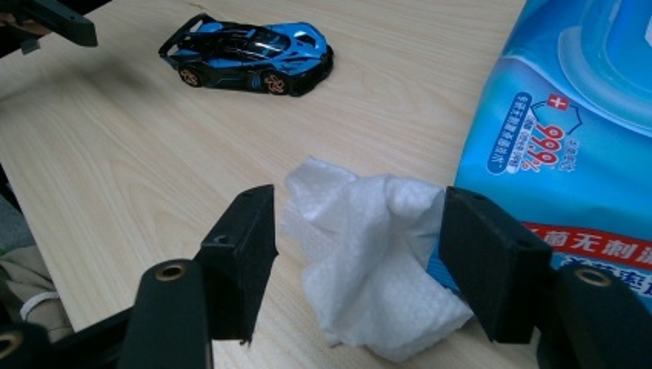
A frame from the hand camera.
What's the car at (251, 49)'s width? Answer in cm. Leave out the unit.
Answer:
5.7
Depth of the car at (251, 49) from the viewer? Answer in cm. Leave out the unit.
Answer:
26.9
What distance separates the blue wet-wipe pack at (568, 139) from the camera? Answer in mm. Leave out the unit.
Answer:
114
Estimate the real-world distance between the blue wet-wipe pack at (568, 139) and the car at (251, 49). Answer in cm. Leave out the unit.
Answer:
23.1
